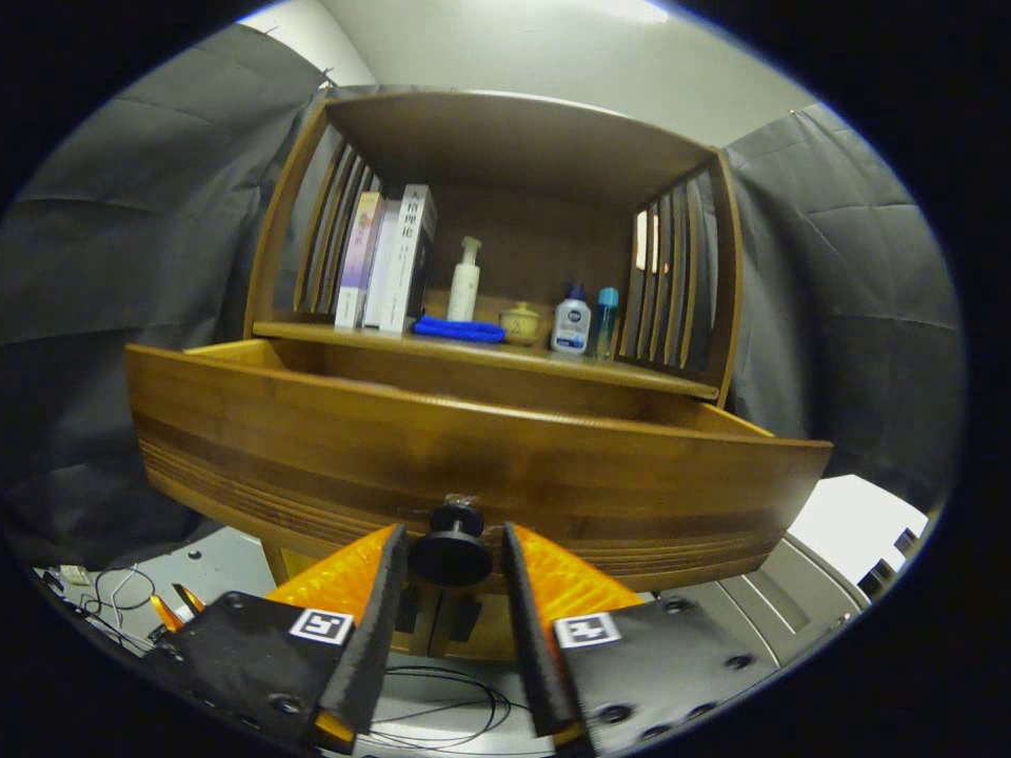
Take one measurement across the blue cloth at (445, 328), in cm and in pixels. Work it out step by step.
Physical size ~ 13.6 cm
Edges: (413, 325), (505, 335)
Apparent size = sqrt((505 - 413)**2 + (335 - 325)**2) = 93 px
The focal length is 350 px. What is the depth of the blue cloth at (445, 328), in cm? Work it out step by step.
Depth = focal length * physical size / apparent size = 350 * 13.6 / 93 = 51.2 cm
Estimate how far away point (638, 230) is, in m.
0.556
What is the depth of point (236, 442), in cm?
16.7
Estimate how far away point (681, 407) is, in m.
0.344
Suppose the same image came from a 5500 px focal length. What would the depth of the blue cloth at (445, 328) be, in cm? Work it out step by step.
Depth = focal length * physical size / apparent size = 5500 * 13.6 / 93 = 804.3 cm
